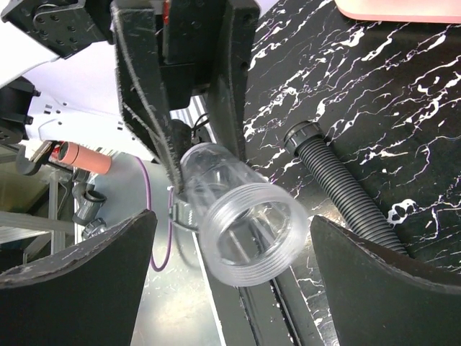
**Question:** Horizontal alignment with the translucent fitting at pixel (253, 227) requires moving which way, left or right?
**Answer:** right

